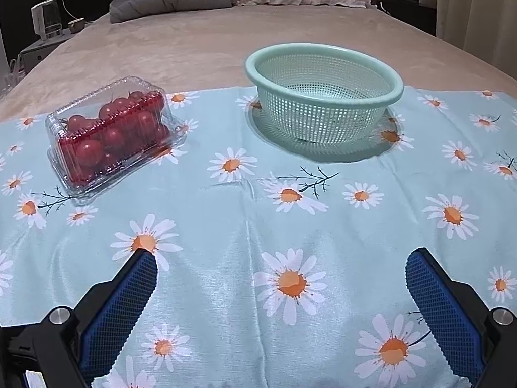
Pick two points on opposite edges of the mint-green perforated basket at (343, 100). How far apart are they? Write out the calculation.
Physical size ≈ 15.5 cm
Edges: (256, 85), (391, 103)
Size in the image = √((391 − 256)² + (103 − 85)²) = 136 px
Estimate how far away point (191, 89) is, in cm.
50.4
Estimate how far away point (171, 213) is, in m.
0.283
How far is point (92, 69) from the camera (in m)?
0.642
